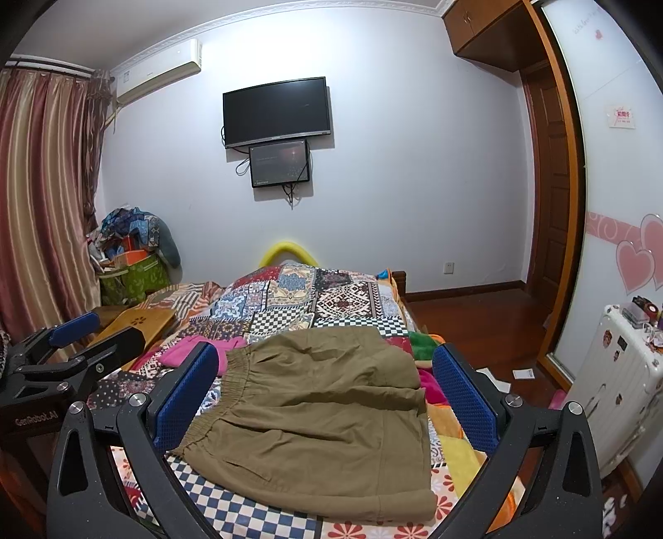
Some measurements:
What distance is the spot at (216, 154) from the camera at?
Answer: 1.59 m.
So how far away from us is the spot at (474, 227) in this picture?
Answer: 1.77 m.
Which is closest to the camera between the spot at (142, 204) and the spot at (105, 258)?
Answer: The spot at (105, 258).
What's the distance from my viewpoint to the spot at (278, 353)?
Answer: 0.55 m.
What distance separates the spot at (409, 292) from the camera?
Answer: 1.96 m.
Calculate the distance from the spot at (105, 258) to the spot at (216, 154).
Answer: 1.20 m.
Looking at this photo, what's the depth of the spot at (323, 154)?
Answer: 1.60 m.
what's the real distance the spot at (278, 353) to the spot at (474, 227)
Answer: 1.87 m.
